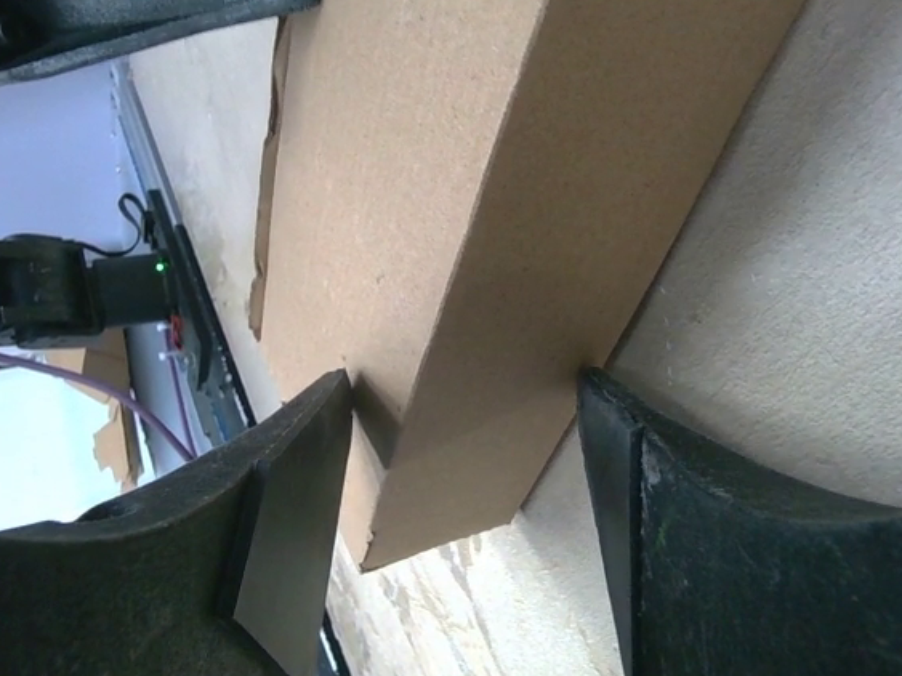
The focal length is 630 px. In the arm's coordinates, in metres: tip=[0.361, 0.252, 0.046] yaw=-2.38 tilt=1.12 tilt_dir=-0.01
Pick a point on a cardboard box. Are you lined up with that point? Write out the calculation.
Cardboard box: pixel (518, 93)
Going straight down, the gripper lands at: (465, 378)
Error right in the picture ~ 0.044 m
Error up in the picture ~ 0.059 m
Picture right, in the arm's axes = (cos(yaw), sin(yaw)) = (cos(-2.38), sin(-2.38)) = (-0.724, -0.690)
Picture up, in the arm's axes = (-sin(yaw), cos(yaw)) = (0.690, -0.724)
Move = error right * picture right + error up * picture up = 0.044 * (-0.724, -0.690) + 0.059 * (0.690, -0.724) = (0.009, -0.073) m
New position = tip + move = (0.361, 0.252) + (0.009, -0.073) = (0.370, 0.179) m
Length of the move = sqrt(0.009**2 + (-0.073)**2) = 0.074 m
Lined up (within 0.02 m)? 0.074 >= 0.02, so no
